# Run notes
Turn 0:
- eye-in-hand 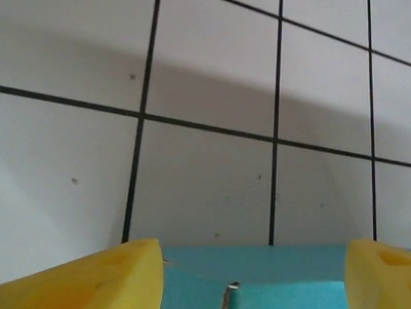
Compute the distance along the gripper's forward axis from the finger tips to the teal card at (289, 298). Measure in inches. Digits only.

0.9

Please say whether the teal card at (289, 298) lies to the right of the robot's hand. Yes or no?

Yes.

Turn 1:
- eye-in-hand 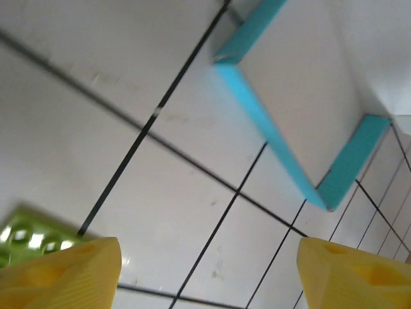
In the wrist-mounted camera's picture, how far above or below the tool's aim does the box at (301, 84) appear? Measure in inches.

1.1 up

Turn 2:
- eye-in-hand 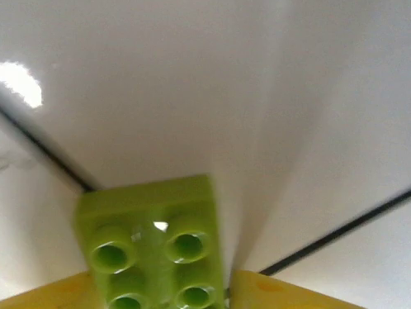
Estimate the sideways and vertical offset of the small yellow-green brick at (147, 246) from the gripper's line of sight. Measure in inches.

0.2 left, then 0.8 up

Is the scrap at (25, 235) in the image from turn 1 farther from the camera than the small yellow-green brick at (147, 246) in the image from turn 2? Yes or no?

Yes.

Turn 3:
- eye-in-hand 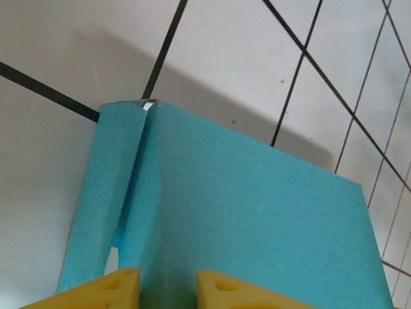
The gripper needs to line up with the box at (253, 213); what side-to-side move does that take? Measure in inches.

1.5 right

